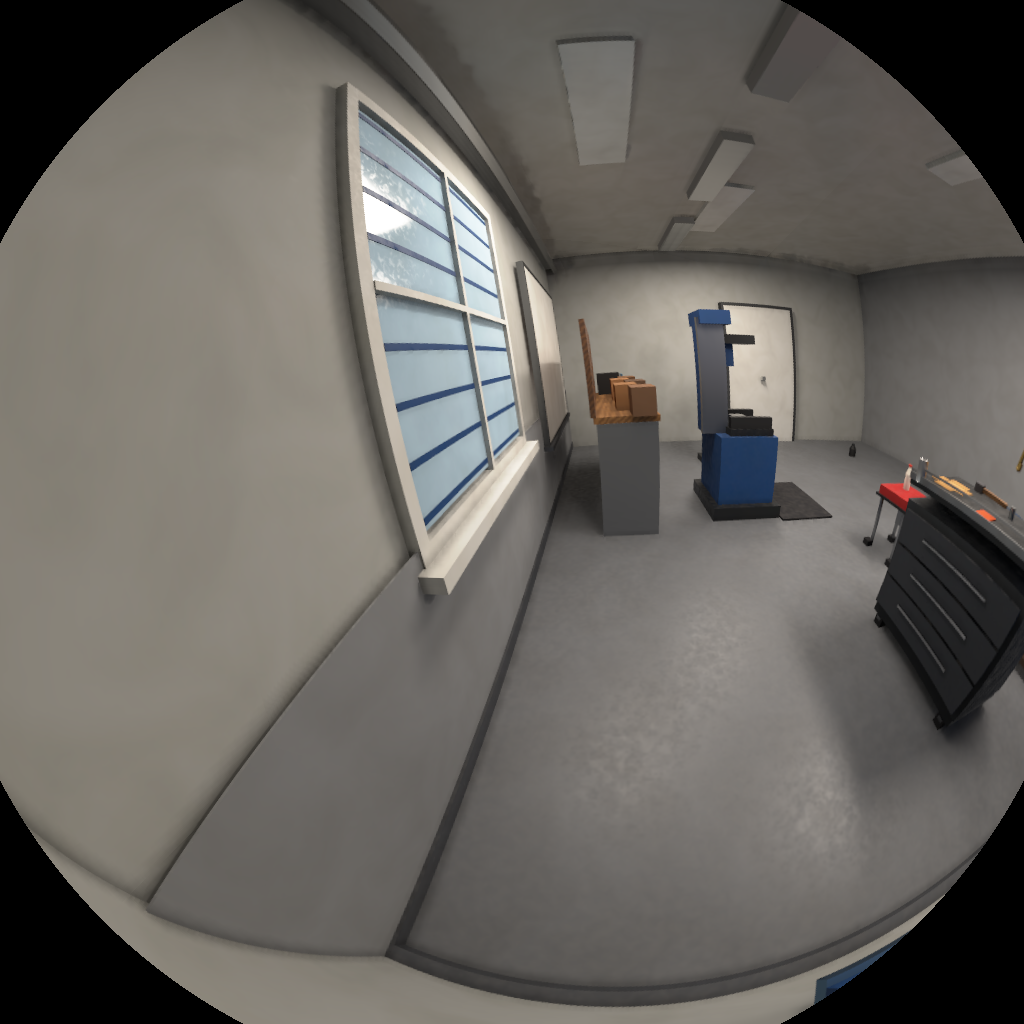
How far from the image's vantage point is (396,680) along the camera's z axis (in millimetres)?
805

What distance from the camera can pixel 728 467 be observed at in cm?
253.5

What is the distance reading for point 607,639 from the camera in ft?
5.758

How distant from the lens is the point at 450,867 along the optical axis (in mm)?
752

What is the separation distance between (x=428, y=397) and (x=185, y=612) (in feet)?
3.022

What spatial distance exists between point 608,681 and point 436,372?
153.1cm

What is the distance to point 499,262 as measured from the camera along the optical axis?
203.8 centimetres

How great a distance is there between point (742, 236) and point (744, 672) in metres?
5.105

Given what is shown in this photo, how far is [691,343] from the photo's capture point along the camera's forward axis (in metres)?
4.466

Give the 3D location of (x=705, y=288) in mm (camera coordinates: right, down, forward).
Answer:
(2979, -3441, 4015)

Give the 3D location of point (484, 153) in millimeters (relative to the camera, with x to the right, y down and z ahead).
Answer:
(-166, -2162, 1298)

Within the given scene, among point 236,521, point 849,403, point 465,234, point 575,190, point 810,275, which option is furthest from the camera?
point 849,403

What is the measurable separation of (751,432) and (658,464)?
963 mm

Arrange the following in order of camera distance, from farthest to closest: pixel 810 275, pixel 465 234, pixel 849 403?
pixel 849 403 → pixel 810 275 → pixel 465 234

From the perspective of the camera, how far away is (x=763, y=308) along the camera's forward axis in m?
3.767

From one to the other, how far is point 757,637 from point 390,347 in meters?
2.105

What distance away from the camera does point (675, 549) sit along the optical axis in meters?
2.421

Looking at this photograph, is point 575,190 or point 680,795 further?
point 575,190

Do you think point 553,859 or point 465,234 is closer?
point 553,859

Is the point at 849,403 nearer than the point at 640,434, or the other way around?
the point at 640,434

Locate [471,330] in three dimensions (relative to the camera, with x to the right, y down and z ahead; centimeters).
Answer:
(-17.8, -79.8, 138.4)

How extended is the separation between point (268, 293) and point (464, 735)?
4.895ft

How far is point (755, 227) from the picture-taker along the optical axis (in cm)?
249.3
